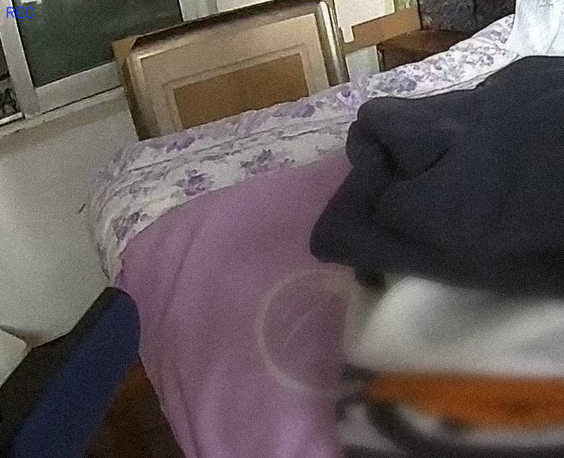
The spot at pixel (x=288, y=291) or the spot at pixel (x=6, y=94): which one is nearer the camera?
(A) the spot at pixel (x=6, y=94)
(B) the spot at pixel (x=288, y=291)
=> B
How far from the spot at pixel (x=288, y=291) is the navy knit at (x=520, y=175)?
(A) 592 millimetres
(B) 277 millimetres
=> B
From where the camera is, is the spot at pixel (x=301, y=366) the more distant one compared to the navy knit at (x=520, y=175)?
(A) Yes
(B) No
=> A
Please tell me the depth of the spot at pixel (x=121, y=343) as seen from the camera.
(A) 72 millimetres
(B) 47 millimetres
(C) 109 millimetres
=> C
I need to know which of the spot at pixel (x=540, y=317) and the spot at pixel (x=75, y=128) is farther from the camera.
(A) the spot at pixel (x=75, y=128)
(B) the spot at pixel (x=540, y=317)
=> A
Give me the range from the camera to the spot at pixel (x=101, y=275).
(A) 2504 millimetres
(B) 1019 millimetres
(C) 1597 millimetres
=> C
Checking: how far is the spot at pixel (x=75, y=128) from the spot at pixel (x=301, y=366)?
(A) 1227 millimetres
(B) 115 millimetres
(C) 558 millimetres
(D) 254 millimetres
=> A
